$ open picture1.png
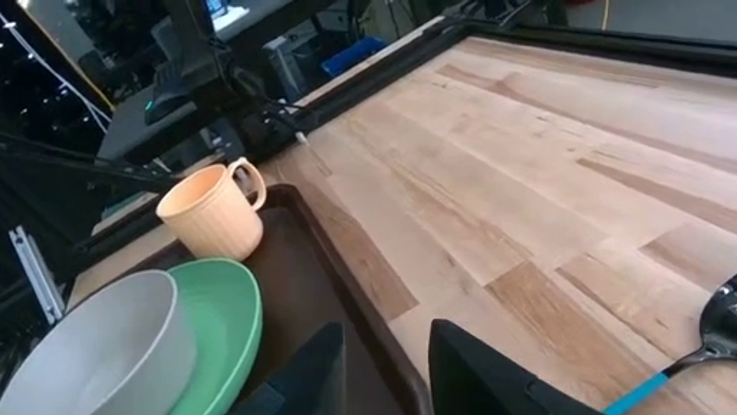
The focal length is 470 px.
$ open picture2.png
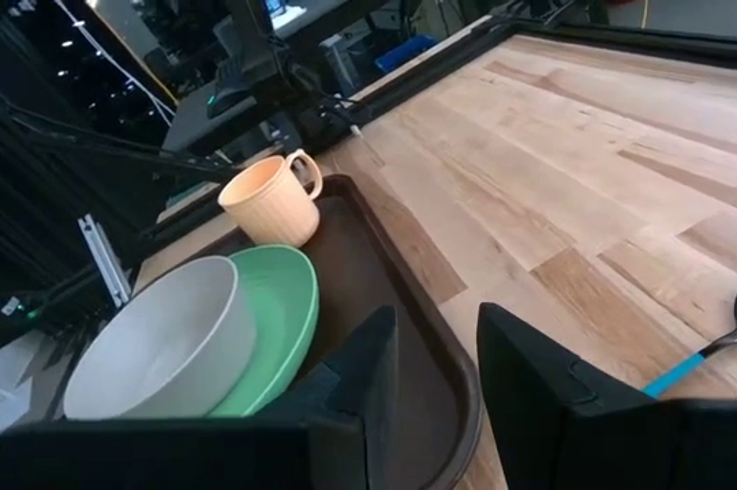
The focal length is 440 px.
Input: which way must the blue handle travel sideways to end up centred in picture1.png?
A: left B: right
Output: A
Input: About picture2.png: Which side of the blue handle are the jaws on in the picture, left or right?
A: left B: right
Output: A
